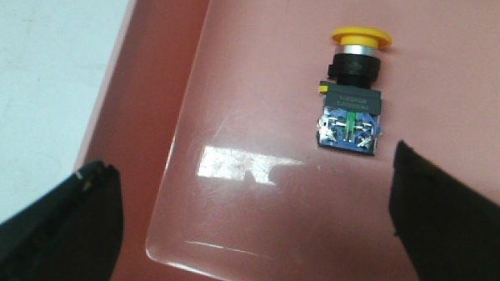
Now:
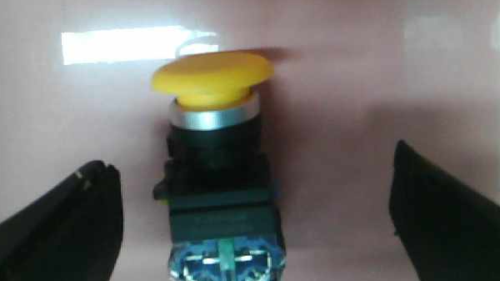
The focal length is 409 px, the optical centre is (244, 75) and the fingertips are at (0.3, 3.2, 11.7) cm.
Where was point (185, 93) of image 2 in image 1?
[347, 33]
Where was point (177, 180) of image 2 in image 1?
[330, 80]
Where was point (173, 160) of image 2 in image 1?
[330, 76]
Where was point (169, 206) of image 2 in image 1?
[327, 89]
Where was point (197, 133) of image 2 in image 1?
[348, 55]
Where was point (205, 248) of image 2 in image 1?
[340, 114]
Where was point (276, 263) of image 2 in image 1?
[375, 132]
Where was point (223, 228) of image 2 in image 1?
[353, 105]
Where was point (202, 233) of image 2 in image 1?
[341, 105]
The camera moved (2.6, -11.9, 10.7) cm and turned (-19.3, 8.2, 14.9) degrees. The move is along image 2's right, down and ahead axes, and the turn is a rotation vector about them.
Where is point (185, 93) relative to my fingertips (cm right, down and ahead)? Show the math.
Match in image 1: (347, 33)
Lens distortion: small
Without the rotation = (347, 33) rotated by (19.3, -8.2, -14.9) degrees = (260, -133)
Disparity in y = -133 - 93 = -226 px
Pixels from centre = -133 - 75 = -208 px
Depth = (focal length * move down - pixels from centre * move ahead) / disparity = (409 * (-11.9) - (-208) * 10.7) / (-226) = (-4867.1 - (-2225.6)) / (-226) = -2641.5 / (-226) = 11.7 cm
Right of the camera = (x - centre x) * depth / focal length = (185 - 244) * 11.7 / 409 = -1.7 cm
Down from the camera = (y - centre y) * depth / focal length = (93 - 75) * 11.7 / 409 = 0.5 cm
From the fingertips = (right, down, depth) - fingertips = (-1.7, 0.5, 11.7) - (0.3, 3.2, 11.7) = (-2.0, -2.7, 0.0) cm
Is that point where the fingertips would close? no
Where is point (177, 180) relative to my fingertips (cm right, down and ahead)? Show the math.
Match in image 1: (330, 80)
Lens distortion: small
Without the rotation = (330, 80) rotated by (19.3, -8.2, -14.9) degrees = (254, -76)
Disparity in y = -76 - 180 = -256 px
Pixels from centre = -76 - 75 = -151 px
Depth = (focal length * move down - pixels from centre * move ahead) / disparity = (409 * (-11.9) - (-151) * 10.7) / (-256) = (-4867.1 - (-1615.7)) / (-256) = -3251.4 / (-256) = 12.7 cm
Right of the camera = (x - centre x) * depth / focal length = (177 - 244) * 12.7 / 409 = -2.1 cm
Down from the camera = (y - centre y) * depth / focal length = (180 - 75) * 12.7 / 409 = 3.3 cm
From the fingertips = (right, down, depth) - fingertips = (-2.1, 3.3, 12.7) - (0.3, 3.2, 11.7) = (-2.4, 0.1, 1.0) cm
Is that point where the fingertips would close? maybe
